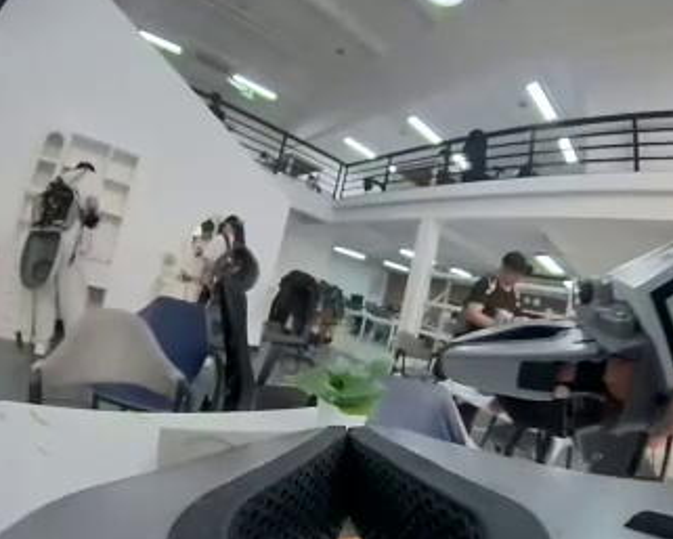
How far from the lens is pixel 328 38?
5.293 m

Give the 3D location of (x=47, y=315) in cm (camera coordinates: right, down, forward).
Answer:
(-219.2, 34.6, 190.1)

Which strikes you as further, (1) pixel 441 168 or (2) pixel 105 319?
(1) pixel 441 168

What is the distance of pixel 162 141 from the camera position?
114.51 inches

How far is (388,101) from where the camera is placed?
5.808m

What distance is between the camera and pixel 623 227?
8.696 ft

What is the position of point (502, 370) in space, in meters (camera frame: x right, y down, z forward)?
(0.108, 0.066, 0.188)

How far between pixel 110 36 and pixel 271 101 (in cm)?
536.8

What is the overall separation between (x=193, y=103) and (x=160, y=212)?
126.4 centimetres

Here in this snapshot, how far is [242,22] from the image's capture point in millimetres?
5058

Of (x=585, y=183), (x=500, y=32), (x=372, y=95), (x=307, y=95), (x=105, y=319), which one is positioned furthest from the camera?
(x=307, y=95)

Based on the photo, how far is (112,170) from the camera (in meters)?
2.620

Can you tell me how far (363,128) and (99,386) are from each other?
745.7 centimetres

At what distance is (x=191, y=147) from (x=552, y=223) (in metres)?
4.100

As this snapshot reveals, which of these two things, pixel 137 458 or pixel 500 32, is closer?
pixel 137 458

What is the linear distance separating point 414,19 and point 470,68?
1.300m

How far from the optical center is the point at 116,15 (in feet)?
7.828

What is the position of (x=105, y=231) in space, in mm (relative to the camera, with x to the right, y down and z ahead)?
(-2197, -364, 2629)

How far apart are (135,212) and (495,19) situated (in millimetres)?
5828

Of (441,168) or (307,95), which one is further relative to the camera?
(307,95)

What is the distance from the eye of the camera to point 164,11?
4.765 m

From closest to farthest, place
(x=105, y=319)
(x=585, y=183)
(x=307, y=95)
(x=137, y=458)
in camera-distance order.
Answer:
(x=137, y=458) < (x=105, y=319) < (x=585, y=183) < (x=307, y=95)

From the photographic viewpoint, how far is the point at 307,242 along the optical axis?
6.323 metres
